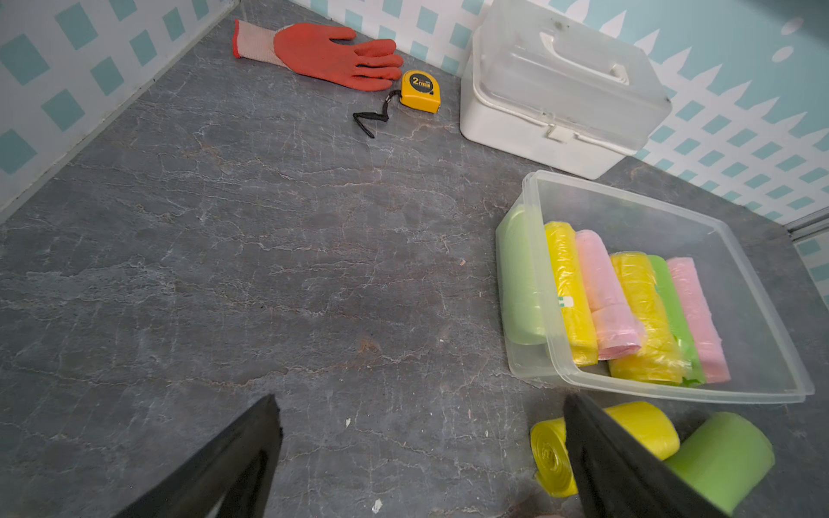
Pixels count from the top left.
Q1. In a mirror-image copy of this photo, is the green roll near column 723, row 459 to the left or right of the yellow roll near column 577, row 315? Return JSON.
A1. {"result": "left"}

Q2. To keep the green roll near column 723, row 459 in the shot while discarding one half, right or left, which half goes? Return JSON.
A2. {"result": "left"}

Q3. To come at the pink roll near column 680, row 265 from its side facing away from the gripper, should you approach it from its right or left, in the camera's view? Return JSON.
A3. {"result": "right"}

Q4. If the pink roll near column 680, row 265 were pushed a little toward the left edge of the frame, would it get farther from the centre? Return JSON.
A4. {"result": "no"}

